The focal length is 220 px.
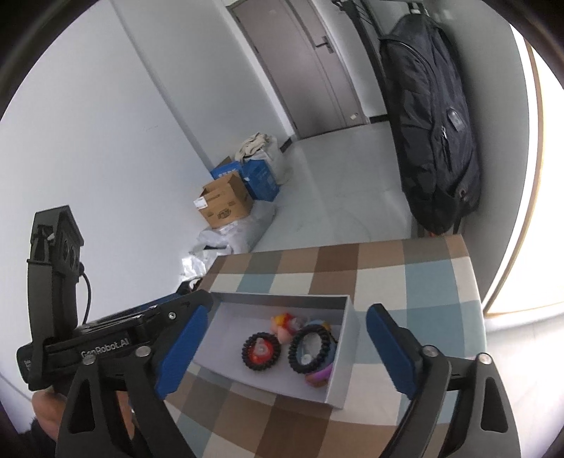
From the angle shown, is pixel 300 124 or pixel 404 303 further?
pixel 300 124

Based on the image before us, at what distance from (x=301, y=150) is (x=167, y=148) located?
1.38m

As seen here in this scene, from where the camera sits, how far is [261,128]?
1.90m

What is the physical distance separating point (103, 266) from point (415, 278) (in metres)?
1.11

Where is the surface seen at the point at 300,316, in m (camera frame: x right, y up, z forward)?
(0.014, -0.080, 0.235)

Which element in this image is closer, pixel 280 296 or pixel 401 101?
pixel 280 296

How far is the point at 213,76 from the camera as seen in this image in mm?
1312

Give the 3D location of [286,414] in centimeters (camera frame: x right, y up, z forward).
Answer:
(-0.2, -17.3, 17.4)

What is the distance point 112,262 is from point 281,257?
90.3 centimetres

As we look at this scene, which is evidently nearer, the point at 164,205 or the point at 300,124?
the point at 164,205

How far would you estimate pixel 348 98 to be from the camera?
184.2 cm

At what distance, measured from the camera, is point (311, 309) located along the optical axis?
0.22 metres

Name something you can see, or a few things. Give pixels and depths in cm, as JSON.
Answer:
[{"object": "grey door", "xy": [300, 63], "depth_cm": 168.6}, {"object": "checked table", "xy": [405, 282], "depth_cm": 22.8}, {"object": "shallow white box", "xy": [344, 384], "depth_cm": 15.9}]

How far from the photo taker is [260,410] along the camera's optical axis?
0.605ft

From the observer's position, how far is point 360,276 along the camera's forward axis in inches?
10.53

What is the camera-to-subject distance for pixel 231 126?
1538 mm

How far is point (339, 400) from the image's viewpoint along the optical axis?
0.486ft

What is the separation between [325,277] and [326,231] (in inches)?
29.97
